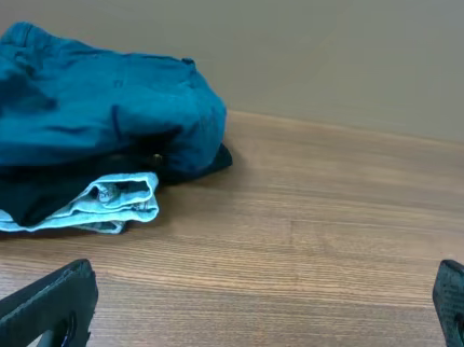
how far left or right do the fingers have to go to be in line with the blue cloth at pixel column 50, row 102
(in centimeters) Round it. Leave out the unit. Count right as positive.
-20
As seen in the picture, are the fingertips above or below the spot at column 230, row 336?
above
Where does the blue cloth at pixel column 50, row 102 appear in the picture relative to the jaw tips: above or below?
above
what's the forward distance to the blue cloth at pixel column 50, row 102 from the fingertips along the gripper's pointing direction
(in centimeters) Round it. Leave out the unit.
23
